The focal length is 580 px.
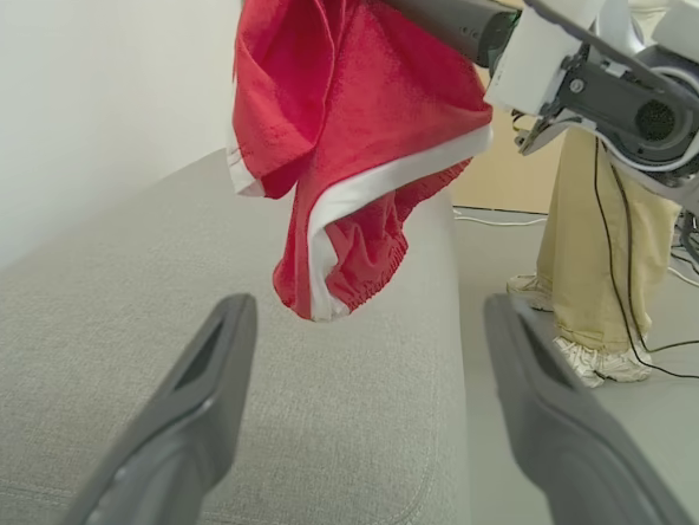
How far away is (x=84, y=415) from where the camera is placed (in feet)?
1.385

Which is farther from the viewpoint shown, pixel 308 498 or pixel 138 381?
pixel 138 381

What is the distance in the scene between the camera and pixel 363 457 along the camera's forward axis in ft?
1.350

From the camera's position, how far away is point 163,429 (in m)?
0.073

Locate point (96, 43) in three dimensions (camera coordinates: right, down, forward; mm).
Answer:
(-455, -394, 1049)

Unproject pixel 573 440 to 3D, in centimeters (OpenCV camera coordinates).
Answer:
(2.8, 2.3, 7.0)

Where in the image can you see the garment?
[347,92]

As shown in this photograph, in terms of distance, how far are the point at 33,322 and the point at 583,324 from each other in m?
0.997

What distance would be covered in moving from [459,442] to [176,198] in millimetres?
559

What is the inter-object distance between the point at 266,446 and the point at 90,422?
129mm

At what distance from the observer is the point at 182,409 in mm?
76

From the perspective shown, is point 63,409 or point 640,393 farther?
point 640,393

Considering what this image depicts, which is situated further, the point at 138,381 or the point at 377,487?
the point at 138,381

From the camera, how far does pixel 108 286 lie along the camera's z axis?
0.579 m

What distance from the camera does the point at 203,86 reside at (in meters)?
1.453

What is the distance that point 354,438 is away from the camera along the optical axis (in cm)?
42.3

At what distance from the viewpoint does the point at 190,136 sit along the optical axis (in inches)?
55.97

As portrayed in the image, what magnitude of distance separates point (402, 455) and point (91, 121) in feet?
3.002
